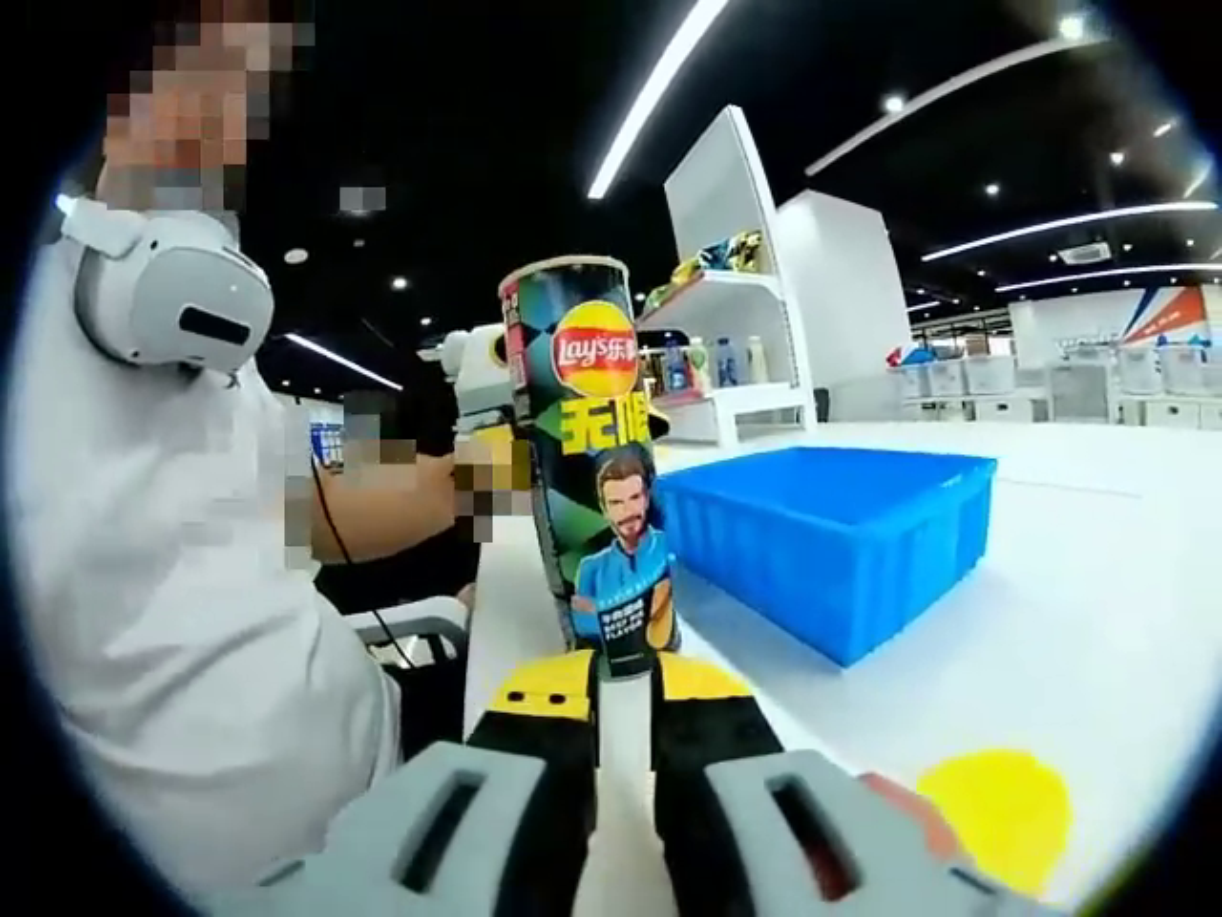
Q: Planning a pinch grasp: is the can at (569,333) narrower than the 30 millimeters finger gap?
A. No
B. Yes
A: A
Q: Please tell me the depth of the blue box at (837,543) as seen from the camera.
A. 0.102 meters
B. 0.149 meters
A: B
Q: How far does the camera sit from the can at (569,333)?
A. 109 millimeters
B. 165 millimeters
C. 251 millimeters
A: B
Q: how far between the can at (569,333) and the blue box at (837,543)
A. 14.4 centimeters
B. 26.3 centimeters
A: A
